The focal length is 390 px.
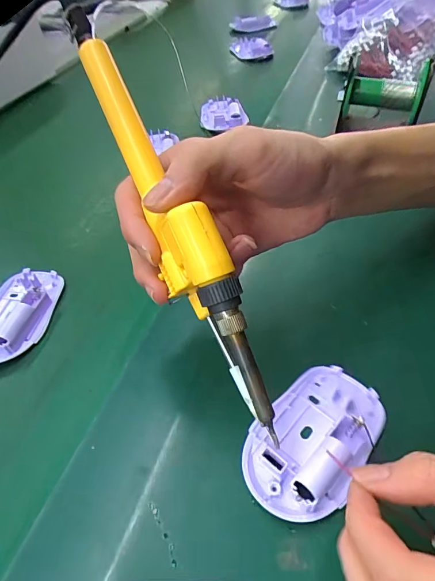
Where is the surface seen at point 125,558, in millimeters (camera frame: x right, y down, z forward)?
(-47, 136, 196)

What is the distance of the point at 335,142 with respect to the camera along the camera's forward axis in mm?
216

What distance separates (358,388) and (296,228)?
110mm

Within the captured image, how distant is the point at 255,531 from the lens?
0.20 meters

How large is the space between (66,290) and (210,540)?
0.22 meters

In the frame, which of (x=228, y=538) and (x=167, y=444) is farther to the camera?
(x=167, y=444)

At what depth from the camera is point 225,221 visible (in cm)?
23.5

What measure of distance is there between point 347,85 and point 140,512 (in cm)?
41.7

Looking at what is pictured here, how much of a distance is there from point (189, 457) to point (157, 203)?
147 millimetres

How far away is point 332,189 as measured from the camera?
0.22 metres

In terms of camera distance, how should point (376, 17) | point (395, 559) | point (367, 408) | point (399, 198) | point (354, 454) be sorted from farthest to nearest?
point (376, 17) > point (399, 198) > point (367, 408) > point (354, 454) > point (395, 559)

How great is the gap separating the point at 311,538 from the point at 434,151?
0.25 m

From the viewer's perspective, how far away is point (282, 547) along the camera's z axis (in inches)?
7.79

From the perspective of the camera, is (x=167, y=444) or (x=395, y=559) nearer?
(x=395, y=559)

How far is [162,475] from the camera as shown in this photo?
0.725ft

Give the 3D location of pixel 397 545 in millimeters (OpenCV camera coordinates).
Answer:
(65, 92, 139)

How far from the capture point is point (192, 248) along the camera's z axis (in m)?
0.17

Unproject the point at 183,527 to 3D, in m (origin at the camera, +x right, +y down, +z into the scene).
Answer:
(-0.018, 0.125, 0.204)

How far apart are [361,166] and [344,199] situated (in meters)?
0.02

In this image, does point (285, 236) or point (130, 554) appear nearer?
point (130, 554)

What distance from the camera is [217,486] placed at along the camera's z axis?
8.53 inches

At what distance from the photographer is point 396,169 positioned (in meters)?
0.25

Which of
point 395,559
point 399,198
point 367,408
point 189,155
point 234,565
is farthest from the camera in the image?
point 399,198
